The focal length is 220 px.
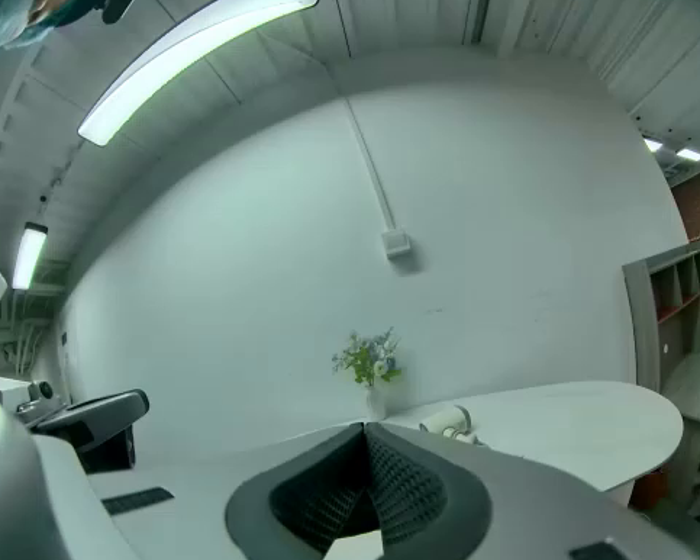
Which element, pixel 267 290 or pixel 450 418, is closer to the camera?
pixel 450 418

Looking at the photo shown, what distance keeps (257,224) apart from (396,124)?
79.0 cm

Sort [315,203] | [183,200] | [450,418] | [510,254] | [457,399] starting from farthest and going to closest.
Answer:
[183,200]
[315,203]
[510,254]
[457,399]
[450,418]

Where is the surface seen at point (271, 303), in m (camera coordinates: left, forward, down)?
(0.319, 0.867, 0.092)

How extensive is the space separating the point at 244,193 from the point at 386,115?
0.780 meters

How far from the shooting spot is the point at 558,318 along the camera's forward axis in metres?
0.634

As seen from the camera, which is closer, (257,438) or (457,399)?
(457,399)

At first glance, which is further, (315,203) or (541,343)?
(315,203)

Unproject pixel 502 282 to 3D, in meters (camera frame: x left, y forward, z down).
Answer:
(-0.562, 0.711, -0.007)

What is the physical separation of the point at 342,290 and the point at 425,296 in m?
0.304

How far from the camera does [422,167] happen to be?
86.5 centimetres

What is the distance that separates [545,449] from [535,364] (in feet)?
1.566

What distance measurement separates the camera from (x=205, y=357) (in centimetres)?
88.8

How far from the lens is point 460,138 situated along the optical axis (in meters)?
0.865

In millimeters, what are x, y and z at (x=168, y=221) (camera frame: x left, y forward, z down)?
(1075, 1120, -382)

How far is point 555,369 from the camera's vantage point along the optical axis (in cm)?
59.4

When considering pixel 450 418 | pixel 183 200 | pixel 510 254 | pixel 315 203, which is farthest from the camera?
pixel 183 200

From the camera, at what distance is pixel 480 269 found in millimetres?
737

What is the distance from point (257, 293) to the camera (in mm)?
891

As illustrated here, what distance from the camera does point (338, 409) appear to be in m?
0.729

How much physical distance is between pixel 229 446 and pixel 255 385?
37.3 cm

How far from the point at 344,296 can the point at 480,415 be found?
60.0cm

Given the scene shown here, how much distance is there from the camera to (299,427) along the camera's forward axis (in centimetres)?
74.2
